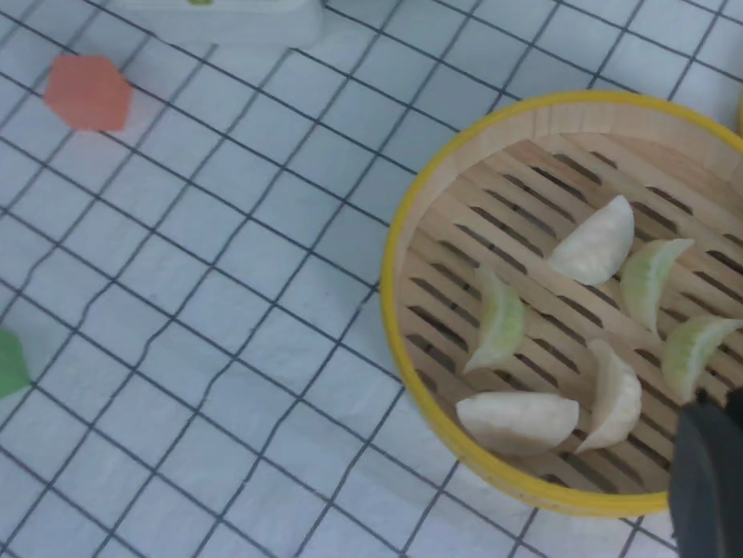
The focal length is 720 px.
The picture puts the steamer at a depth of 0.37 m.
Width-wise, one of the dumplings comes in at 0.03 m.
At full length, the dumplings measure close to 0.05 m.
